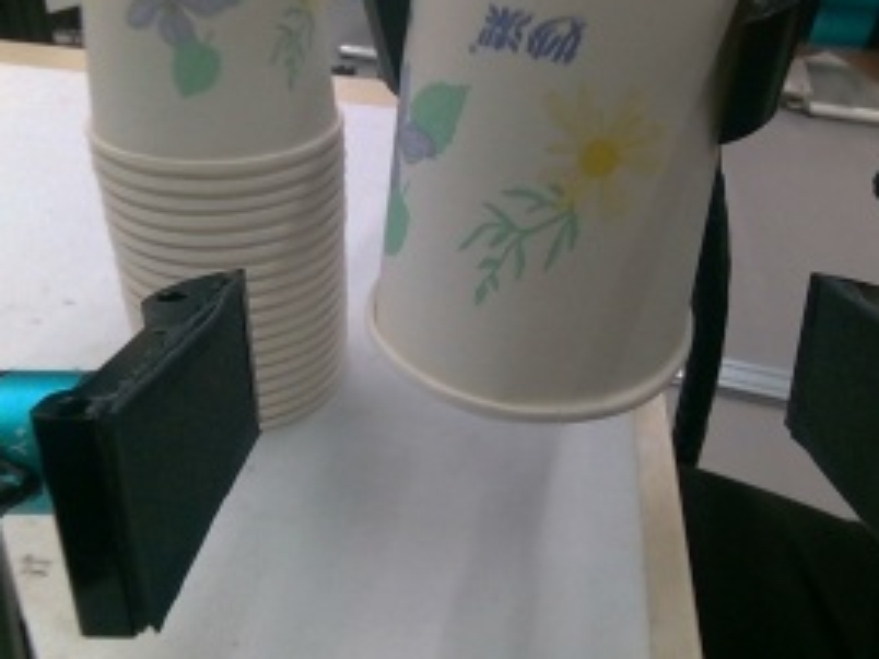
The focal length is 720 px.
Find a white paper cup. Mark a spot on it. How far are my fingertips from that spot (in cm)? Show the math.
Where the fingertips would meet: pixel (519, 351), depth ~ 11.4 cm
White paper cup: pixel (204, 37), depth ~ 17.0 cm
Ahead = object depth - fingertip depth = 17.0 - 11.4 = 5.6 cm
Right of the fingertips ~ -7.0 cm
Down from the fingertips ~ -7.1 cm
Total distance = sqrt(ahead**2 + right**2 + down**2) = sqrt(5.6**2 + (-7.0)**2 + (-7.1)**2) = 11.4 cm
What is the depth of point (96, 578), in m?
0.069
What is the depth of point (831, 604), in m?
0.308
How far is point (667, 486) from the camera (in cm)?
22.9
